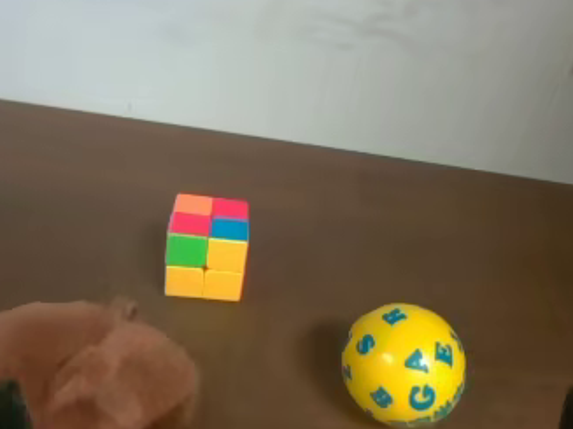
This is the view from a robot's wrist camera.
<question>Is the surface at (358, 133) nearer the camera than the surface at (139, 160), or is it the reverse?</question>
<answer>The surface at (139, 160).</answer>
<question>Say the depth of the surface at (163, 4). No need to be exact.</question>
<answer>About 0.55 m.</answer>
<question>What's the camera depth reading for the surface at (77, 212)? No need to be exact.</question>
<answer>About 0.44 m.</answer>
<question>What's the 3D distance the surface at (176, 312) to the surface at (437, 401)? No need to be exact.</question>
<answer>About 0.17 m.</answer>
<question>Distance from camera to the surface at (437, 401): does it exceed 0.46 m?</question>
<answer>Nope.</answer>
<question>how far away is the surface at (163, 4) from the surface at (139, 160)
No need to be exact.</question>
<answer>About 0.16 m.</answer>
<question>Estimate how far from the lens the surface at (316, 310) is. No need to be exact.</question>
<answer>About 0.39 m.</answer>
